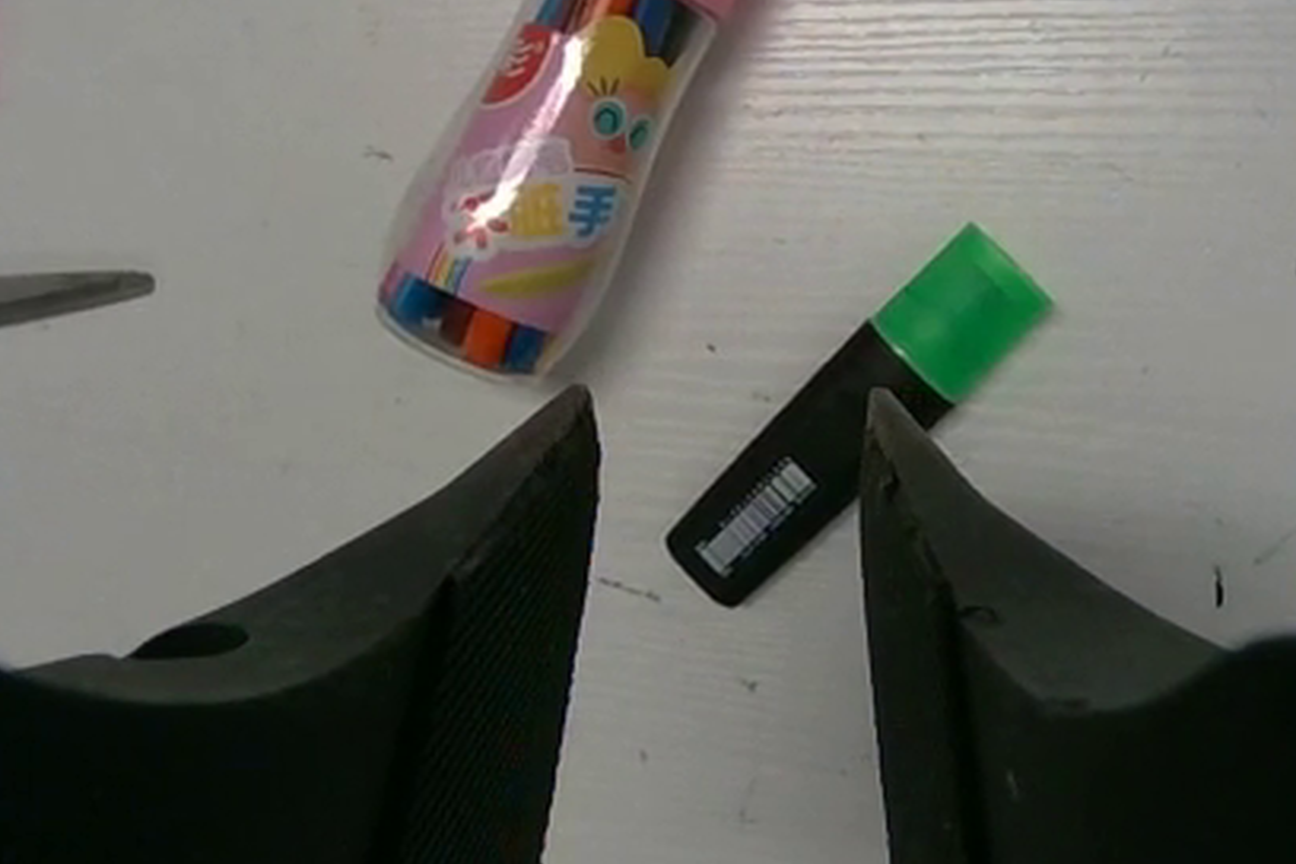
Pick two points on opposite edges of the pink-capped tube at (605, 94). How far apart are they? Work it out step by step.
Actual span ≈ 3.8 cm
Edge pixels: (504, 47), (666, 122)
Apparent span = √((666 − 504)² + (122 − 47)²) = 179 px
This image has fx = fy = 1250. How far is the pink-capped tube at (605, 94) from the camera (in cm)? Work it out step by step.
Depth = focal length × actual span / apparent span = 1250 × 3.8 / 179 = 26.5 cm
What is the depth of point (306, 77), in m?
0.320
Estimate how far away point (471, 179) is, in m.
0.267
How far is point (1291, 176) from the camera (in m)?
0.277
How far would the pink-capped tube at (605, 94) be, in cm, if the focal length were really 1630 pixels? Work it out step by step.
Depth = focal length × actual span / apparent span = 1630 × 3.8 / 179 = 34.6 cm
